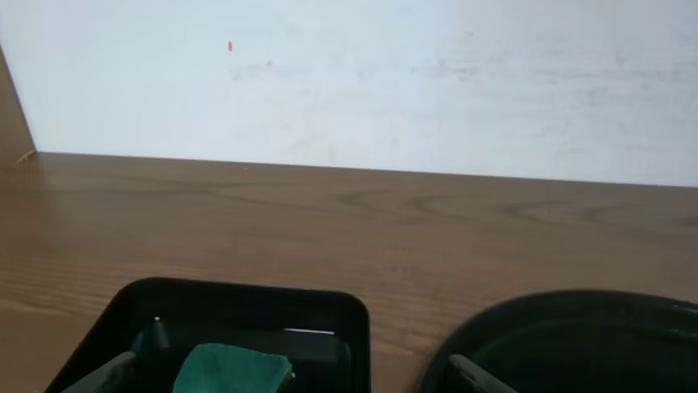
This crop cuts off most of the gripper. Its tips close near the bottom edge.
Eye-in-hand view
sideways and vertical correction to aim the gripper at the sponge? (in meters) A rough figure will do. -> left by 0.04, down by 0.12
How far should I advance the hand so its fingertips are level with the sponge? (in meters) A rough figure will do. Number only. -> 0.11
